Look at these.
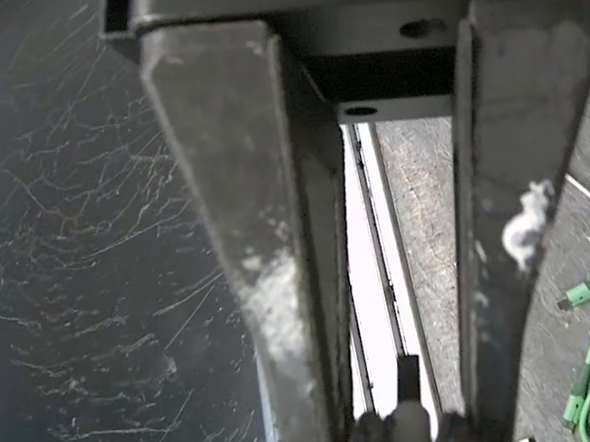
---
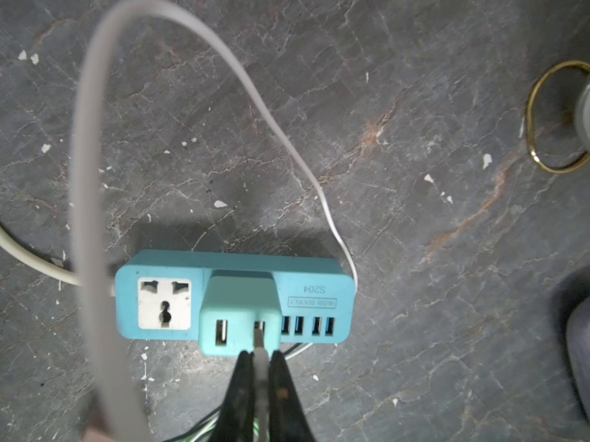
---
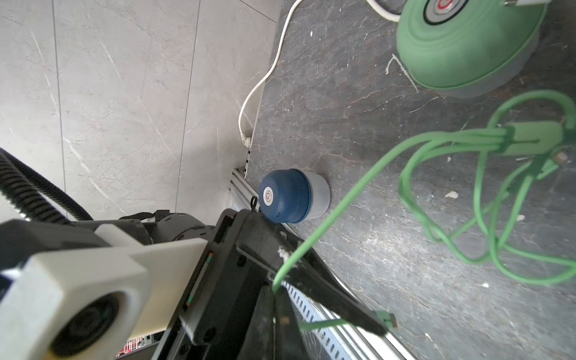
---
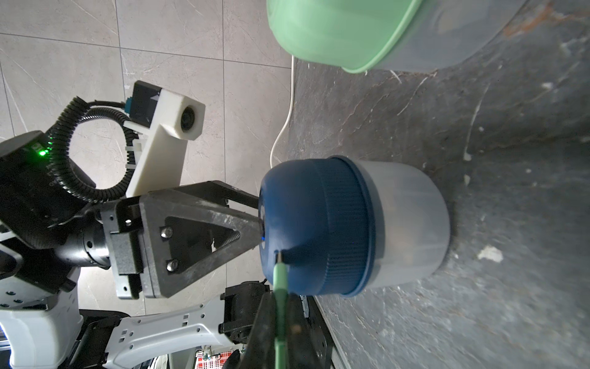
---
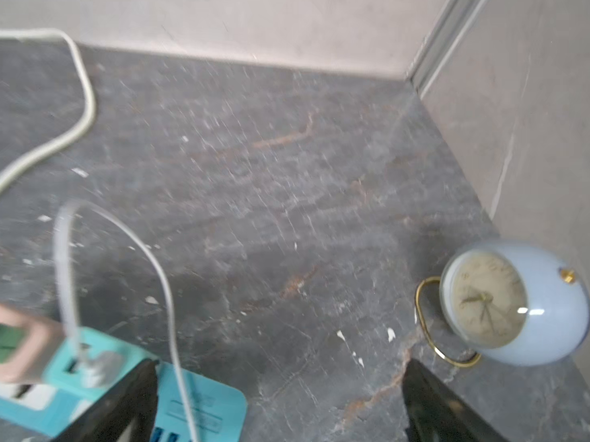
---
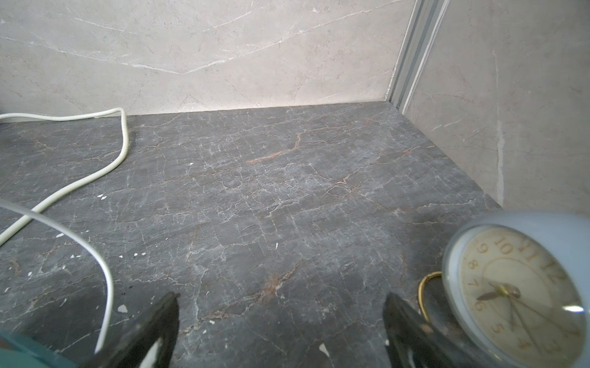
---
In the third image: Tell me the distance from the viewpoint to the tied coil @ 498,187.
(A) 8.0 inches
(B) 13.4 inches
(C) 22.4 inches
A
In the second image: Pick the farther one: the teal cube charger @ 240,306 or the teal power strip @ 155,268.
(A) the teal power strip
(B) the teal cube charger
A
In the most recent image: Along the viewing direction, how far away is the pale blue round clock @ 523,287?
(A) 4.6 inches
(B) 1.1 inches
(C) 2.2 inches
A
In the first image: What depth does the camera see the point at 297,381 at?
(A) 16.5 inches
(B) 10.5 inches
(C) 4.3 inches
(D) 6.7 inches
C
